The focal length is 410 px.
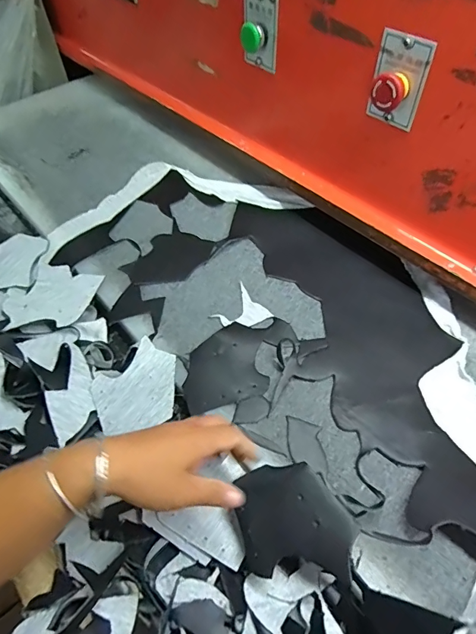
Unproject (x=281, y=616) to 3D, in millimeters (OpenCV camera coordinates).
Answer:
(38, 265, 373)

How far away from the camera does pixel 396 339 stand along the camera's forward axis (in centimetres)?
53.2

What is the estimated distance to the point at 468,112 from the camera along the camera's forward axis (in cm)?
41.4

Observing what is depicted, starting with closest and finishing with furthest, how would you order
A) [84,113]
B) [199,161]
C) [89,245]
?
[89,245], [199,161], [84,113]

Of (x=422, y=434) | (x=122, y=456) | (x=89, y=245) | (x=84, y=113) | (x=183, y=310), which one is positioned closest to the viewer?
(x=122, y=456)

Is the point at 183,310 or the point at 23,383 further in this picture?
the point at 183,310

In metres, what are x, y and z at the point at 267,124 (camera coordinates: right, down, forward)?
(0.048, -0.319, 0.681)

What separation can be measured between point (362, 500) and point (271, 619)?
0.14 m

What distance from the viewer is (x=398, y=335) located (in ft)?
1.75

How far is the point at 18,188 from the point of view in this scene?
0.73m

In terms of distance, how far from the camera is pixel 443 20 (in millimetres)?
385

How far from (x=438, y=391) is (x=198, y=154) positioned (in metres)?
0.56

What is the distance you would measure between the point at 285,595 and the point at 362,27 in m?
0.58

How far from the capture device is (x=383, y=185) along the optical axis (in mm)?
537

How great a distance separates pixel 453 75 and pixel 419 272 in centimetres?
26.3

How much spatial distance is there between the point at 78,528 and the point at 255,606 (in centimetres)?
18.2

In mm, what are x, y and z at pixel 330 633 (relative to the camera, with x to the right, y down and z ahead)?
(78, 267, 356)

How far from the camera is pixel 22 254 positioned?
2.158 ft

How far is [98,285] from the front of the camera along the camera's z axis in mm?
595

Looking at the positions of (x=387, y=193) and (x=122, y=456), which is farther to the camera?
(x=387, y=193)

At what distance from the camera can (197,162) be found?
74.8 centimetres

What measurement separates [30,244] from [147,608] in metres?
0.54

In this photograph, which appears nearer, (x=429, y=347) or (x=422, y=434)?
(x=422, y=434)
